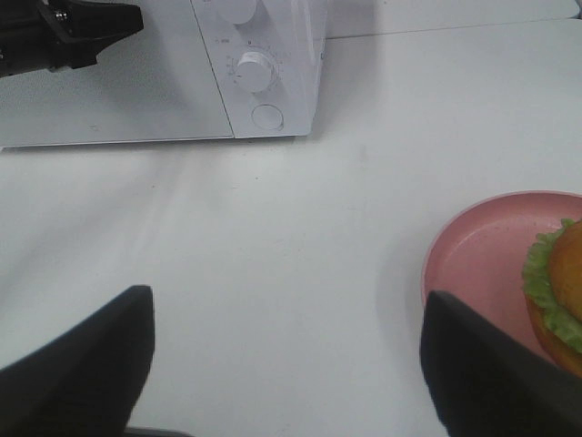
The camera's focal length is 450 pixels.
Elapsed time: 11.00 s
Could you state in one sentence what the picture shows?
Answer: The picture shows a robot gripper's view of a pale countertop with a grey appliance at the back and a burger-like item on a pink plate to the right.
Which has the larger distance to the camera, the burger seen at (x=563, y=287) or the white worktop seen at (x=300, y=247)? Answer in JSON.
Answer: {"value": "white worktop"}
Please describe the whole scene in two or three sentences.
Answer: A pale, glossy surface fills most of the view, with a pink plate holding what appears to be a burger with lettuce at the right edge. At the top left stands a grey appliance with a round knob on its front panel and a black handle-like part beside it. Two dark gripper fingers reach in from the lower corners.
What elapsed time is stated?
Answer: 11.00 s
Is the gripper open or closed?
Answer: The gripper is open.
